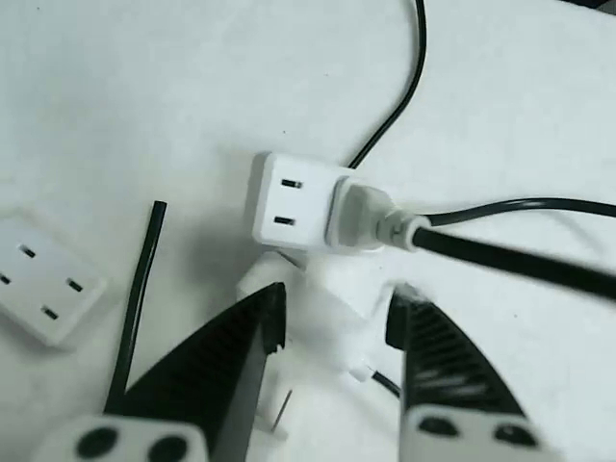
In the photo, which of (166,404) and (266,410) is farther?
(266,410)

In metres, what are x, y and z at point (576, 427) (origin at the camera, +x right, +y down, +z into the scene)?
(0.110, 0.081, 0.175)

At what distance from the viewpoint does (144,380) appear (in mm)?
90

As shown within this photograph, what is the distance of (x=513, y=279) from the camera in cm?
18.8

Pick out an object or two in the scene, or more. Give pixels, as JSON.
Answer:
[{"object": "white plug", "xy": [321, 289]}, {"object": "pale plug", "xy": [360, 220]}, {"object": "cube socket", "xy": [288, 202]}]

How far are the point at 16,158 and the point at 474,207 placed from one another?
202 millimetres

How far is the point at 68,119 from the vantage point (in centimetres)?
19.7

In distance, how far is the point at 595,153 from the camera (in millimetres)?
204

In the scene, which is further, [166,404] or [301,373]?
[301,373]

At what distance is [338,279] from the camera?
0.184 meters

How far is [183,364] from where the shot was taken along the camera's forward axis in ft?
0.312

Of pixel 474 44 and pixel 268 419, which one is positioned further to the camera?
pixel 474 44

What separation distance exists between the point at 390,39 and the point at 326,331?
5.72 inches

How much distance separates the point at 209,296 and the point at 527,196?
0.483ft

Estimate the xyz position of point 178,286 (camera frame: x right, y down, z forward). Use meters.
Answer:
(-0.051, 0.025, 0.179)

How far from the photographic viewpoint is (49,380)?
0.543ft

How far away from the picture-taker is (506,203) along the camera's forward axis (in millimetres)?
194

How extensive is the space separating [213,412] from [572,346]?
0.540 feet
